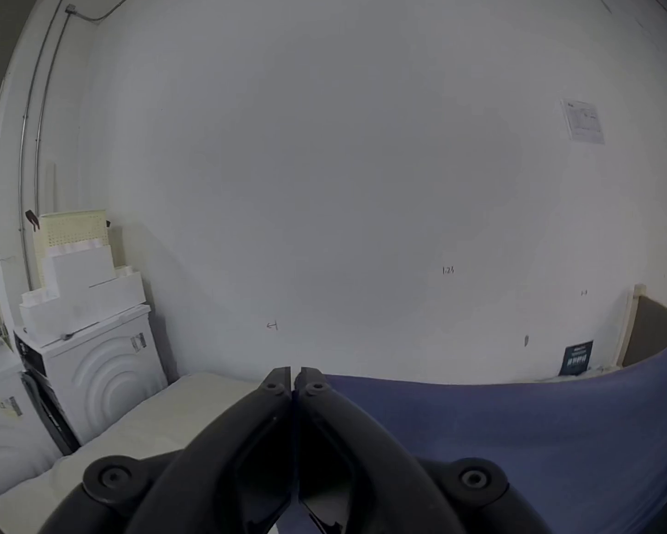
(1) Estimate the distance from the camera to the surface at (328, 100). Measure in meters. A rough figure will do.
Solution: 0.77m
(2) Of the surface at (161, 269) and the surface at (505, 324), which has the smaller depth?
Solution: the surface at (505, 324)
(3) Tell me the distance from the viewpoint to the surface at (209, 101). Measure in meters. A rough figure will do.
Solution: 0.85m
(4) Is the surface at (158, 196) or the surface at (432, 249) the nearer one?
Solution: the surface at (432, 249)
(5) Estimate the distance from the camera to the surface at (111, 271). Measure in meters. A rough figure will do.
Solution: 0.84m
